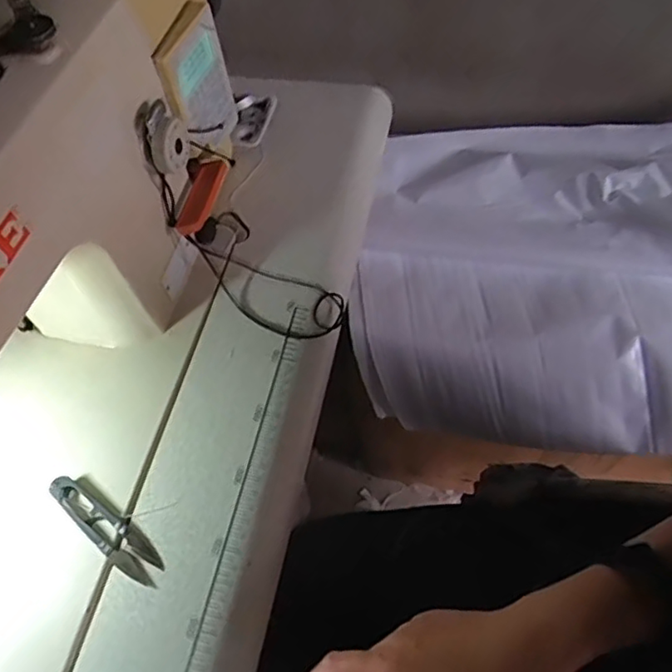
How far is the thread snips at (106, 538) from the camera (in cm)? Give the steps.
Opposite edges: (57, 477), (155, 586)
Real span ≈ 10.2 cm
Apparent span = √((155 − 57)² + (586 − 477)²) = 147 px
Focal length ≈ 600 px
Depth = focal length × real span ÷ apparent span = 600 × 10.2 ÷ 147 = 41.6 cm
